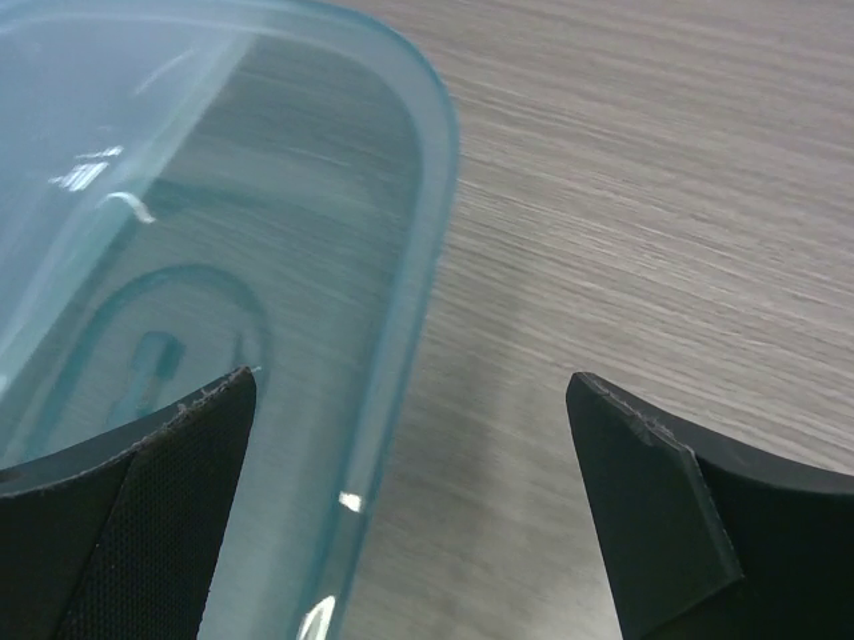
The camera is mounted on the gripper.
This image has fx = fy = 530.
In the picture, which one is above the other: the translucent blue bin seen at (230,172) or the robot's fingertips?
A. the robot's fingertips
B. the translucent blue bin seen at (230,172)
B
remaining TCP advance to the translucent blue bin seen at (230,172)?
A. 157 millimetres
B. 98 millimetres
A
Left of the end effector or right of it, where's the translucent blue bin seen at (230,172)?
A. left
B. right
A
